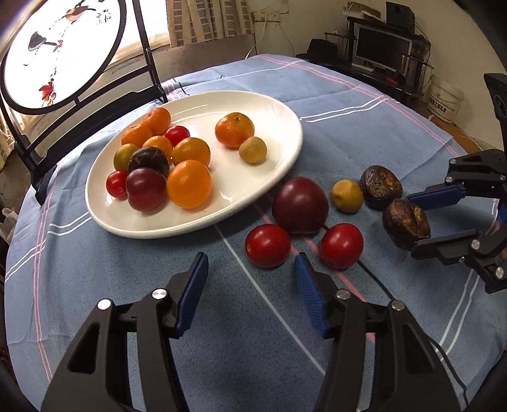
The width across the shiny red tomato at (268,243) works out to 0.029 m.
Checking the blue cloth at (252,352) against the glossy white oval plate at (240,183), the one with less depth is the blue cloth.
